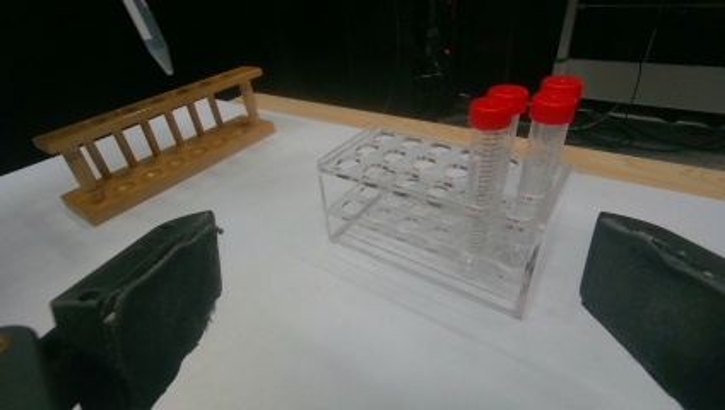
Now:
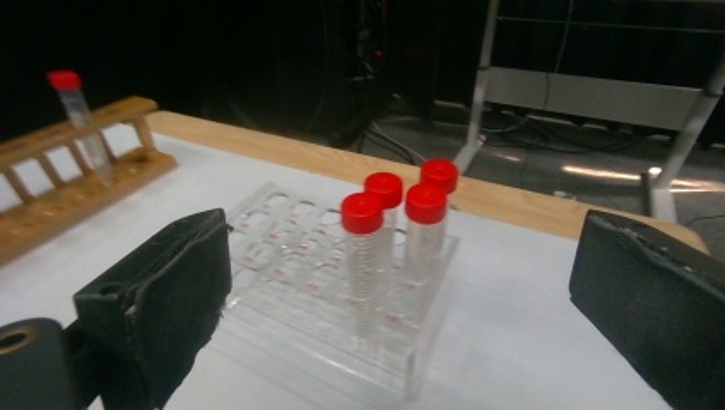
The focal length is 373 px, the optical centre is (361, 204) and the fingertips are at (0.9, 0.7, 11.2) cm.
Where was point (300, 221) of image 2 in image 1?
[409, 152]
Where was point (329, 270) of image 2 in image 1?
[443, 188]
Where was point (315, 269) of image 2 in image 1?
[429, 188]
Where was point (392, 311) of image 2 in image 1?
[513, 216]
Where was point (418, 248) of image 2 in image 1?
[541, 156]
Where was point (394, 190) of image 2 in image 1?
[519, 95]
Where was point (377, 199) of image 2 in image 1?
[504, 100]
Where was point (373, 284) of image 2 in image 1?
[493, 192]
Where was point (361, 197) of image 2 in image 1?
[489, 99]
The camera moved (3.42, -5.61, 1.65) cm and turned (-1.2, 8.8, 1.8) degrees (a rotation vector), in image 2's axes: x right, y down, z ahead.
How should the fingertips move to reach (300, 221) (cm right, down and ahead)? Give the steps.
In image 1: (409, 152)
Lens distortion: small
With the camera's turn undone = (409, 152) rotated by (1.2, -8.8, -1.8) degrees = (350, 144)
Parallax in y = 144 - 221 = -77 px
Pixels from centre = 144 - 204 = -60 px
Depth = (focal length * move down - pixels from centre * move ahead) / parallax = (373 * (-5.61) - (-60) * 1.65) / (-77) = (-2092.53 - (-99)) / (-77) = -1993.53 / (-77) = 25.9 cm
Right of the camera = (x - centre x) * depth / focal length = (300 - 361) * 25.9 / 373 = -4.2 cm
Down from the camera = (y - centre y) * depth / focal length = (221 - 204) * 25.9 / 373 = 1.2 cm
From the fingertips = (right, down, depth) - fingertips = (-4.2, 1.2, 25.9) - (0.9, 0.7, 11.2) = (-5.1, 0.5, 14.7) cm
If I closed now, would that point be between the fingertips? no
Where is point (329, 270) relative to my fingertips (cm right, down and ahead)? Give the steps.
In image 1: (443, 188)
Lens distortion: small
With the camera's turn undone = (443, 188) rotated by (1.2, -8.8, -1.8) degrees = (384, 179)
Parallax in y = 179 - 270 = -91 px
Pixels from centre = 179 - 204 = -25 px
Depth = (focal length * move down - pixels from centre * move ahead) / parallax = (373 * (-5.61) - (-25) * 1.65) / (-91) = (-2092.53 - (-41.25)) / (-91) = -2051.28 / (-91) = 22.5 cm
Right of the camera = (x - centre x) * depth / focal length = (329 - 361) * 22.5 / 373 = -1.9 cm
Down from the camera = (y - centre y) * depth / focal length = (270 - 204) * 22.5 / 373 = 4.0 cm
From the fingertips = (right, down, depth) - fingertips = (-1.9, 4.0, 22.5) - (0.9, 0.7, 11.2) = (-2.8, 3.3, 11.3) cm
If I closed now, would that point be between the fingertips? no
